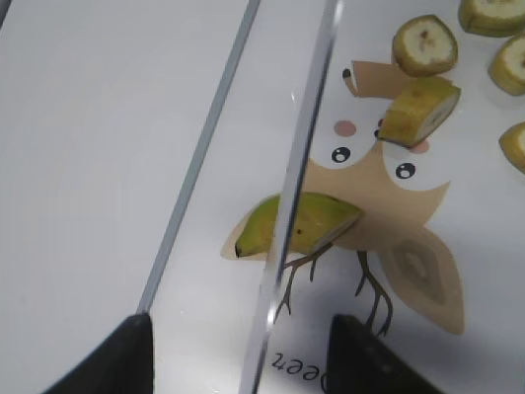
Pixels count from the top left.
- Measure how far the banana @ 423,43 is from the gripper's fingertips. Report lengths in centimetres. Reply in plain English.
- I'd put it at 23.4 centimeters.
